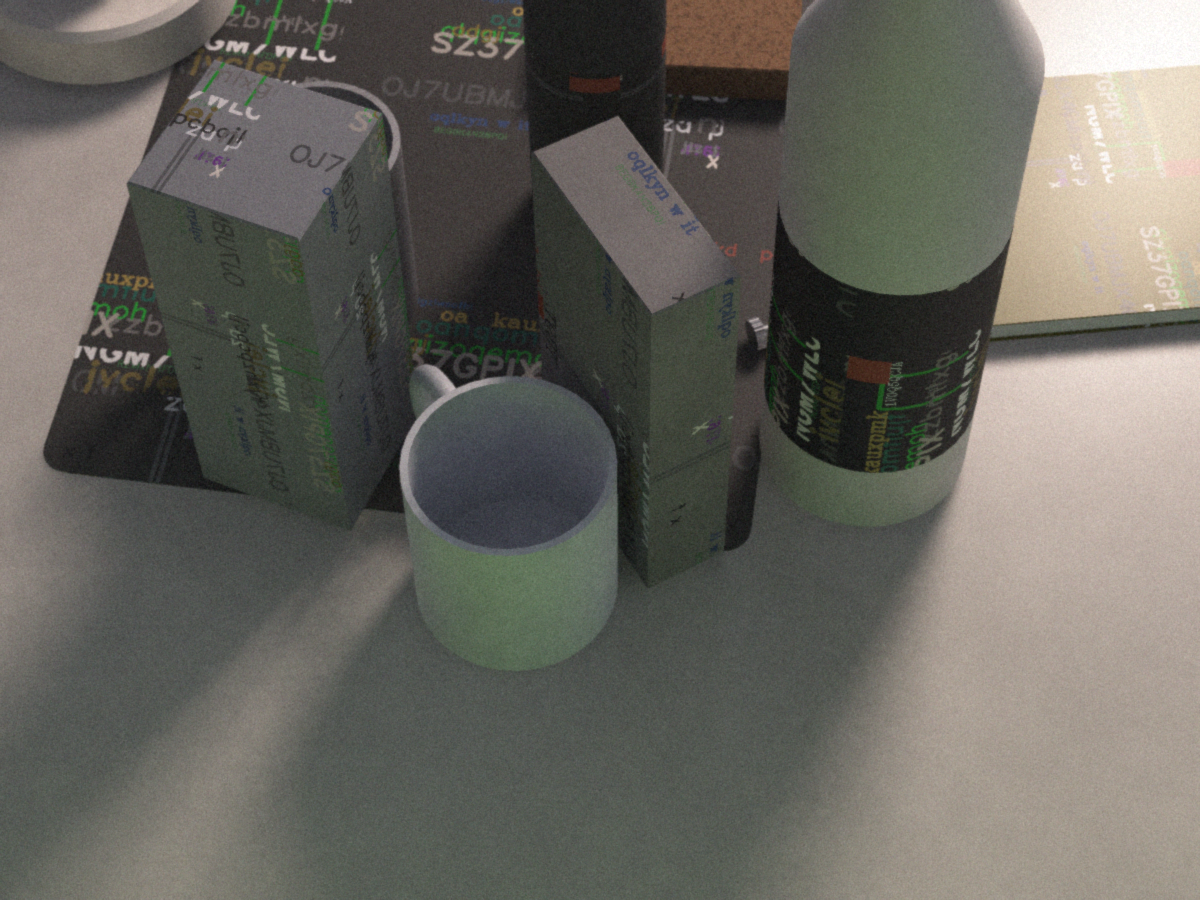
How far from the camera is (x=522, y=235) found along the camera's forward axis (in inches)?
42.34

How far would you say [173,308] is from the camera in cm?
90.1

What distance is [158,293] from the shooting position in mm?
896

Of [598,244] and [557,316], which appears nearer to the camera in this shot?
[598,244]

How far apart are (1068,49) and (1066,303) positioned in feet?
0.549

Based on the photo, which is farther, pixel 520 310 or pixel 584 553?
pixel 520 310

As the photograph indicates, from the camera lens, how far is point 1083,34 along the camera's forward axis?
45.09 inches

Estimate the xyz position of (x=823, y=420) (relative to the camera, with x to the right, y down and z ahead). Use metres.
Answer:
(0.088, -0.012, 0.932)

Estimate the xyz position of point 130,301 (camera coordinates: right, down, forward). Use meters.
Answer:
(-0.210, -0.066, 1.056)

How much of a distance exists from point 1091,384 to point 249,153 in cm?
39.0

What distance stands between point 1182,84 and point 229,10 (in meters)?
0.458

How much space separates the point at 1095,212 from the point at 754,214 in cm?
15.4

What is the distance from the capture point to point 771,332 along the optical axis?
0.936 meters

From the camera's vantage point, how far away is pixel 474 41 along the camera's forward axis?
114.5 centimetres

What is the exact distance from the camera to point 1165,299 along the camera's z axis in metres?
1.036

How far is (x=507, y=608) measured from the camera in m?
0.907

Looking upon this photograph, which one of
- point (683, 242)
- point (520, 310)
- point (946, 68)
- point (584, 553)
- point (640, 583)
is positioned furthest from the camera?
point (520, 310)
